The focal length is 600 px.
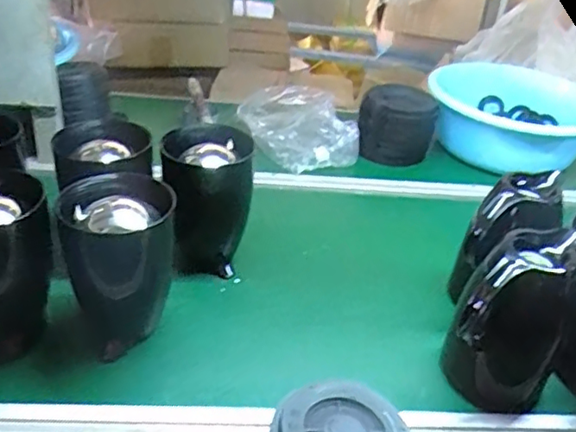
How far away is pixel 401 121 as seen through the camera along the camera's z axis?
1229 millimetres

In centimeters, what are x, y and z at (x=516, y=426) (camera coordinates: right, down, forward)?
(26.8, 24.6, 69.7)

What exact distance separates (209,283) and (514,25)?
173.7 centimetres

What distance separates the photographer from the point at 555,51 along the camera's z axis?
1.826m

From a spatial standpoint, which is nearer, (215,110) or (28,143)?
(28,143)

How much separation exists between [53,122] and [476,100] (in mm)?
953

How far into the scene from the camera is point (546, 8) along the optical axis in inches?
72.50

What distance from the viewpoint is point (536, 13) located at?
1.864 meters

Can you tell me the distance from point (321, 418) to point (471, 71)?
1093 millimetres

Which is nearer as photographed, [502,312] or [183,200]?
[502,312]

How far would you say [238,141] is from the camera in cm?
86.0

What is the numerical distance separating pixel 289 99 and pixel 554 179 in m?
0.669

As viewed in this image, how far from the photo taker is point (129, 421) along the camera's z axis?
65.2 centimetres

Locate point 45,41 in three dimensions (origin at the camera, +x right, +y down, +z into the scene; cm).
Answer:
(-45.8, -32.8, 113.4)

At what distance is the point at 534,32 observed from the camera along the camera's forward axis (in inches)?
73.61

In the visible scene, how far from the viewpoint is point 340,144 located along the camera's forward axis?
1.185 meters

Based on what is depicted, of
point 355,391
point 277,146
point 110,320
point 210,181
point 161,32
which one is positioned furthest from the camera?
point 161,32

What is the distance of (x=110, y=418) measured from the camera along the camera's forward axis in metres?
0.654

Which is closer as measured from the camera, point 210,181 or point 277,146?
point 210,181

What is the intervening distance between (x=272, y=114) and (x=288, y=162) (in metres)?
0.213

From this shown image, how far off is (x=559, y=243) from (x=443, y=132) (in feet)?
1.945

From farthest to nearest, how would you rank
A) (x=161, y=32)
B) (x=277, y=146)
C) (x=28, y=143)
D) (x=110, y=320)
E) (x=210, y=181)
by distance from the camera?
(x=161, y=32) → (x=277, y=146) → (x=28, y=143) → (x=210, y=181) → (x=110, y=320)

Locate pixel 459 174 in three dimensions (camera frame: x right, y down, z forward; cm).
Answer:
(37.6, -9.2, 130.6)
